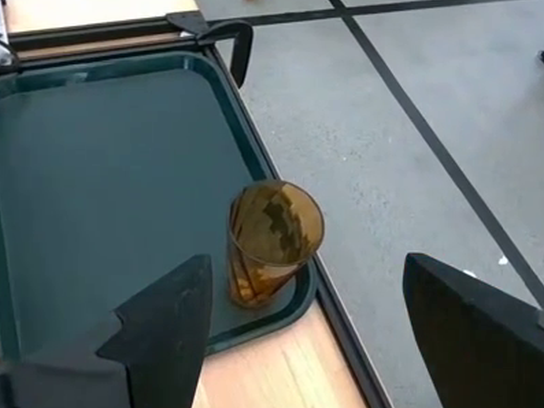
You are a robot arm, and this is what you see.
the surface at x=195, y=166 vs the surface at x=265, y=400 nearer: surface at x=265, y=400
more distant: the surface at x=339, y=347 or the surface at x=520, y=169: surface at x=520, y=169
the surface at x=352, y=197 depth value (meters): 1.7
